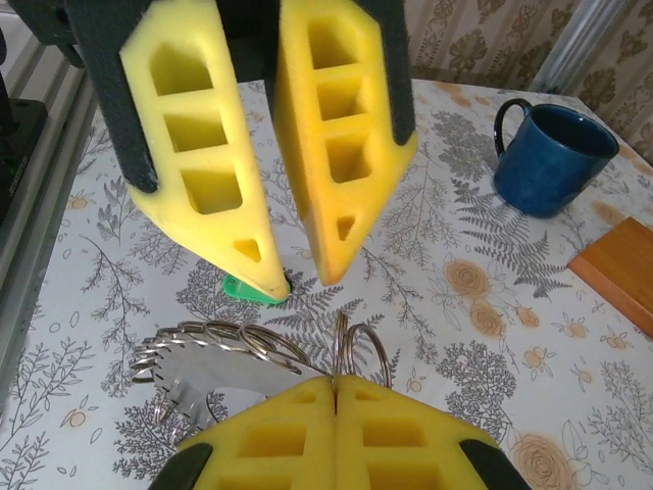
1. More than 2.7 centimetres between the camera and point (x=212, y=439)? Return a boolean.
True
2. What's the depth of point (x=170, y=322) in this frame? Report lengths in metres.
0.263 metres
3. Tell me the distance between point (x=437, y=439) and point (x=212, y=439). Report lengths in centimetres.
3.7 centimetres
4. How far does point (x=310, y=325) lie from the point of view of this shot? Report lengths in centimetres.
28.3 centimetres
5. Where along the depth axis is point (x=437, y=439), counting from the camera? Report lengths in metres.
0.063 metres
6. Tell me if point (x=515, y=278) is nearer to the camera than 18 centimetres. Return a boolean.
False
